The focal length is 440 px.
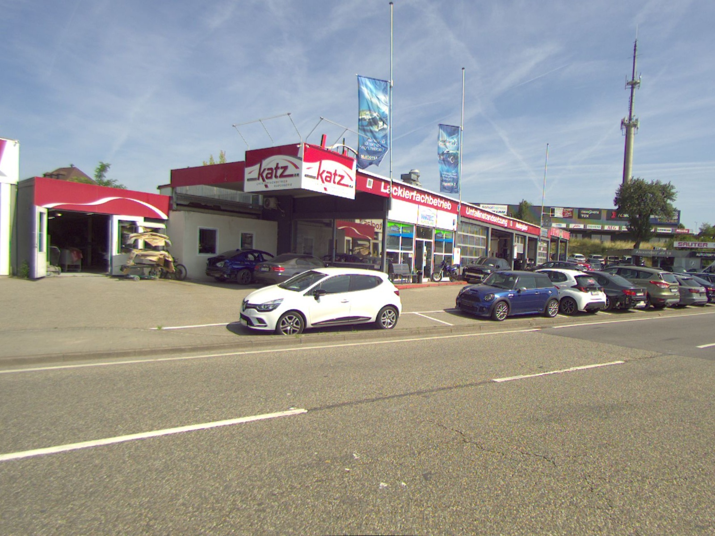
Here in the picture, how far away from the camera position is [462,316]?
13.4 metres

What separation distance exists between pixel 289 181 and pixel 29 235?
947 cm

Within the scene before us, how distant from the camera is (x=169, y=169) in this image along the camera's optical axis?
64.8ft

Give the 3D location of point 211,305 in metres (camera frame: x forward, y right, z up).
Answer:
(12.84, -4.20, -1.05)

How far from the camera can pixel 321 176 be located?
1606cm

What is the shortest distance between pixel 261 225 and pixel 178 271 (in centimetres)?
503

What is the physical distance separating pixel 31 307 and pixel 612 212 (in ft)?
283

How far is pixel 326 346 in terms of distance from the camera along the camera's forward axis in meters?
8.69

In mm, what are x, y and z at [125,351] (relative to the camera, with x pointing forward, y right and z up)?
(7635, -3936, -1362)

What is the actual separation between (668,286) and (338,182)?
14085mm

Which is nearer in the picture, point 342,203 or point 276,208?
point 342,203

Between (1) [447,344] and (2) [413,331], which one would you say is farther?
(2) [413,331]

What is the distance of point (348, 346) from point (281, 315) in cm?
186

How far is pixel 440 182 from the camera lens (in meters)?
25.1

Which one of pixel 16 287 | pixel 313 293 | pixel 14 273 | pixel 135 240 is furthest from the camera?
pixel 135 240

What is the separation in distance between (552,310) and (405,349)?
8890 millimetres

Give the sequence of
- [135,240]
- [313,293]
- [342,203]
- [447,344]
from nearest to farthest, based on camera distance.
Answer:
[447,344] → [313,293] → [135,240] → [342,203]

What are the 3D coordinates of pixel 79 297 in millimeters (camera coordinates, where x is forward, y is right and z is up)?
(12823, -7884, -801)

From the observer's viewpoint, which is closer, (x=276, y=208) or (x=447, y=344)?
(x=447, y=344)

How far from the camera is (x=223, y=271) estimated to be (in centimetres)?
1848

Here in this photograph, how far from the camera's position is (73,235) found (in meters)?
24.6

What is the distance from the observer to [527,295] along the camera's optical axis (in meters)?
14.0

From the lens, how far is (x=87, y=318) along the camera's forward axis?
10.5 meters
